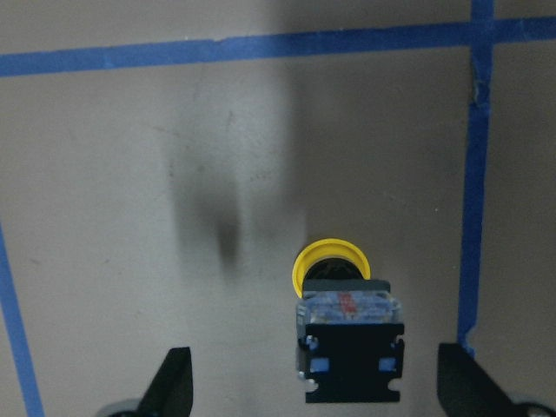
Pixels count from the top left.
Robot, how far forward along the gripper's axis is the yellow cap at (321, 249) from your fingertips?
4.5 centimeters
